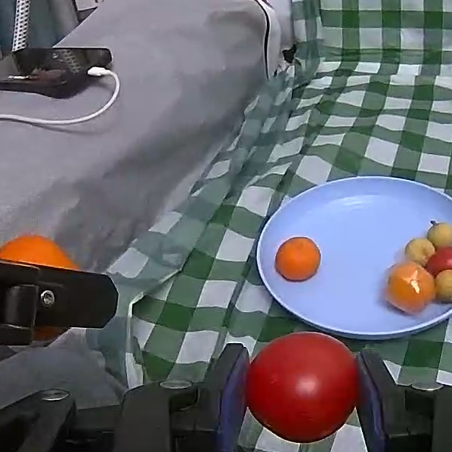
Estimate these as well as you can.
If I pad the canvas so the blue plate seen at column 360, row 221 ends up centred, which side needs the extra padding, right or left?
right
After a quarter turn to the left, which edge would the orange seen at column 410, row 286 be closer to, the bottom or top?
top
